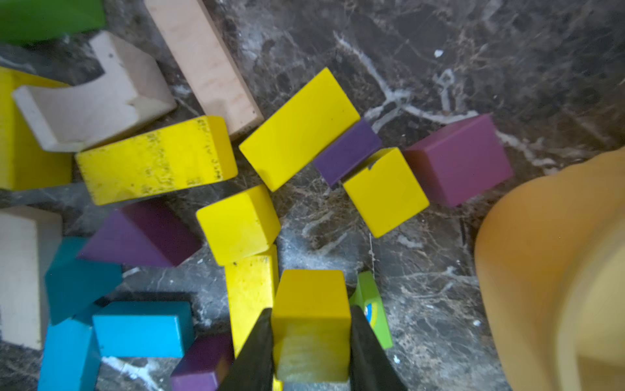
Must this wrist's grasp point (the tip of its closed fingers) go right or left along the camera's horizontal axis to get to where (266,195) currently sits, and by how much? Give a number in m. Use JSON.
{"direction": "left", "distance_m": 0.027}

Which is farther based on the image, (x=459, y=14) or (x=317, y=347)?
(x=459, y=14)

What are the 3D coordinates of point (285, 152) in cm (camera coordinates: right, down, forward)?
(-1.4, -2.1, 11.7)

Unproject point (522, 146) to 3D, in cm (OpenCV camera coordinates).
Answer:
(11.9, -2.5, 12.3)

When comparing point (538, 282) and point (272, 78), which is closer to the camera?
point (538, 282)

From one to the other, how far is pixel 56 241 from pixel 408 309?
23.7 centimetres

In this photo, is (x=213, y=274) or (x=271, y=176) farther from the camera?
(x=213, y=274)

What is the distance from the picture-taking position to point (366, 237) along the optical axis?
137 millimetres

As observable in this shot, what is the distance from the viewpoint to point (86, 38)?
0.129 meters

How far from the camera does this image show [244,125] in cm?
11.7

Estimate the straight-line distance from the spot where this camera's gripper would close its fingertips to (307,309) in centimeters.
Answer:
1.5

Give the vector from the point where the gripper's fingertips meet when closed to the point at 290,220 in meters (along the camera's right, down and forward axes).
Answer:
(-0.014, -0.035, 0.044)

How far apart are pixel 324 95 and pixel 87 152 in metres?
0.135

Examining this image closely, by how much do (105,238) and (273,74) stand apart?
0.122 metres

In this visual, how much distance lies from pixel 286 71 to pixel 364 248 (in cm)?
10.9

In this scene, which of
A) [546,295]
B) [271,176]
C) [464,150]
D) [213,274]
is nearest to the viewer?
[546,295]

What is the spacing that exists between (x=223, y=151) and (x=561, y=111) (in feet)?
0.599

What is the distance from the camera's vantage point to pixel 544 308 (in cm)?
7.5

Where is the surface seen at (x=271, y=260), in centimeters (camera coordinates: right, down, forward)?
(-2.3, 3.7, 12.9)

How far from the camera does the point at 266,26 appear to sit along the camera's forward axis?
121mm

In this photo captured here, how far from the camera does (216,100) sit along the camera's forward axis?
0.115 meters

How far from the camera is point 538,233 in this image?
0.284 ft

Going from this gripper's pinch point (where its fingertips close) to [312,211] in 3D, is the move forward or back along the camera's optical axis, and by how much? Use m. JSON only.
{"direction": "forward", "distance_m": 0.042}

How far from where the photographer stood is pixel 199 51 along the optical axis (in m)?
0.112

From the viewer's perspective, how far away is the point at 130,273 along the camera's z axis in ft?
0.501

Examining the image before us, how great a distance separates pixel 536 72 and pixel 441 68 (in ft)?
0.164

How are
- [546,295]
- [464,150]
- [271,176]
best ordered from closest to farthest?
[546,295], [464,150], [271,176]
